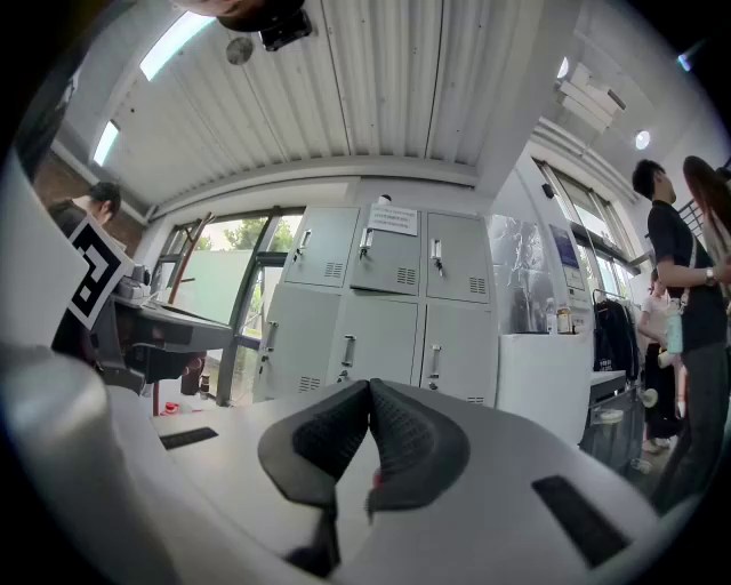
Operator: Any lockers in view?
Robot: yes
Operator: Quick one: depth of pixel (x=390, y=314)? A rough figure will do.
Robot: 0.62 meters
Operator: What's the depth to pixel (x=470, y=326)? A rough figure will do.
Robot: 0.58 meters
